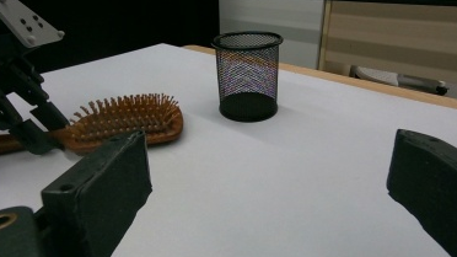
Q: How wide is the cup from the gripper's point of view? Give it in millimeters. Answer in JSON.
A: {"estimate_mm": 75}
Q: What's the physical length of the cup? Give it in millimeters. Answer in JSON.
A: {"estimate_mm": 126}
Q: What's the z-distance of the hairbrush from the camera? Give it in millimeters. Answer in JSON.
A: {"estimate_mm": 331}
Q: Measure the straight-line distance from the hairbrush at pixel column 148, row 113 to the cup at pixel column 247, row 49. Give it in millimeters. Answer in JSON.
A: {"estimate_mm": 145}
